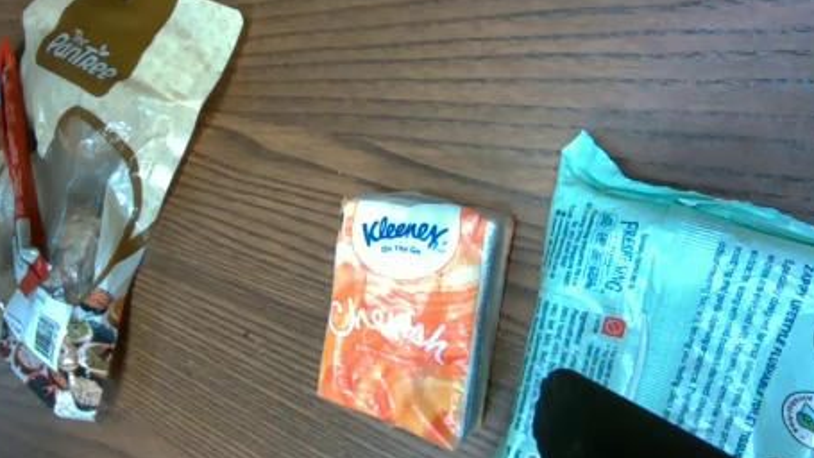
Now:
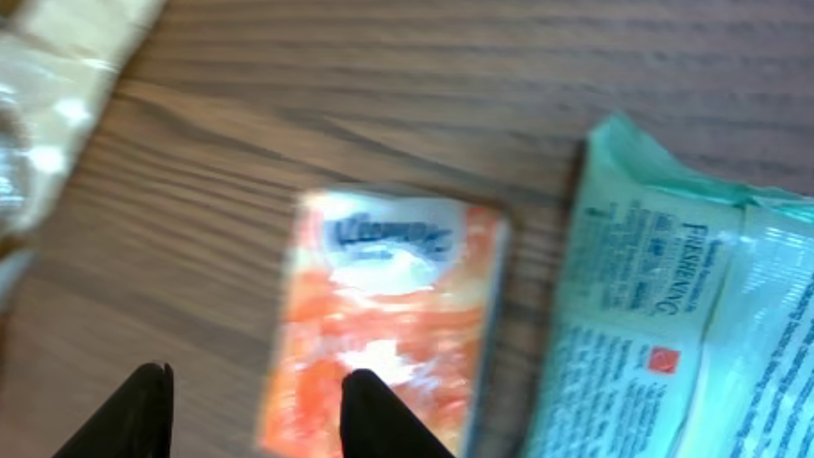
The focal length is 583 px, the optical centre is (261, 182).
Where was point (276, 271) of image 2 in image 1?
[330, 261]
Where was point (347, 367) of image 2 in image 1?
[377, 334]
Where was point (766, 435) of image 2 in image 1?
[692, 384]
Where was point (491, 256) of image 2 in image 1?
[482, 248]
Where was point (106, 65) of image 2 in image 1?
[195, 104]
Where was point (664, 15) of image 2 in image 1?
[631, 47]
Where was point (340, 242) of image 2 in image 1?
[367, 239]
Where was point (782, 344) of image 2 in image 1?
[699, 313]
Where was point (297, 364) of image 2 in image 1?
[339, 332]
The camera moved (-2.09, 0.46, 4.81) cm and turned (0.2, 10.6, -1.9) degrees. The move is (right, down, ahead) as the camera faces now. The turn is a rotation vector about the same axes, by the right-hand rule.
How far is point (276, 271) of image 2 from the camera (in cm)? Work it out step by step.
Same point in image 1: (330, 261)
Lens distortion: small
With the camera's turn undone = (330, 261) rotated by (-0.2, -10.6, 1.9) degrees = (219, 263)
Parallax in x = 219 − 276 = -57 px
Pixels from centre = 219 − 261 = -42 px
Depth = (focal length × move right − pixels from centre × move ahead) ÷ parallax = (583 × (-2.09) − (-42) × 4.81) ÷ (-57) = (-1218.47 − (-202.02)) ÷ (-57) = -1016.45 ÷ (-57) = 17.8 cm
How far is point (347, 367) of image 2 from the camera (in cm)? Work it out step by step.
Same point in image 1: (377, 334)
Lens distortion: small
With the camera's turn undone = (377, 334) rotated by (-0.2, -10.6, 1.9) degrees = (263, 335)
Parallax in x = 263 − 347 = -84 px
Pixels from centre = 263 − 261 = 2 px
Depth = (focal length × move right − pixels from centre × move ahead) ÷ parallax = (583 × (-2.09) − 2 × 4.81) ÷ (-84) = (-1218.47 − 9.62) ÷ (-84) = -1228.09 ÷ (-84) = 14.6 cm
